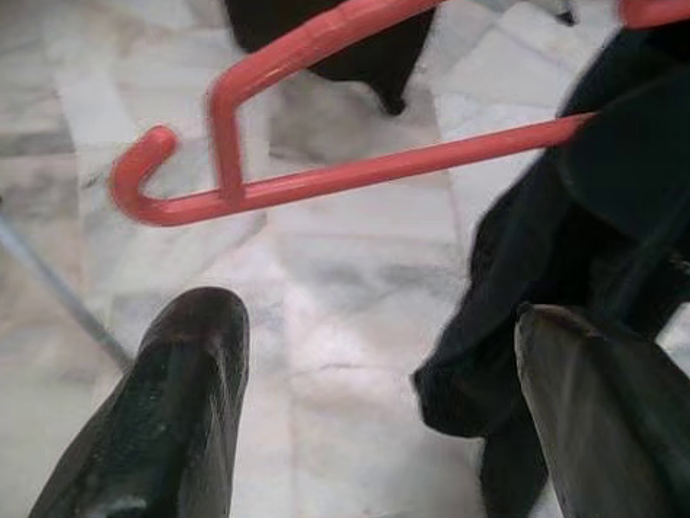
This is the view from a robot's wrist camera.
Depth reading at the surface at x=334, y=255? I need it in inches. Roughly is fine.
37 inches
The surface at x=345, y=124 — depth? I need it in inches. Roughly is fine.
43 inches
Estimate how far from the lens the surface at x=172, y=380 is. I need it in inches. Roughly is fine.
3 inches
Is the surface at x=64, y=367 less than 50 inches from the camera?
Yes
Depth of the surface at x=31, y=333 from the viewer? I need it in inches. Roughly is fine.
34 inches
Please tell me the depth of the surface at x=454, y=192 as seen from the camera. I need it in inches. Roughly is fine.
39 inches
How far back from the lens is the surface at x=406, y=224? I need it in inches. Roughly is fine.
38 inches
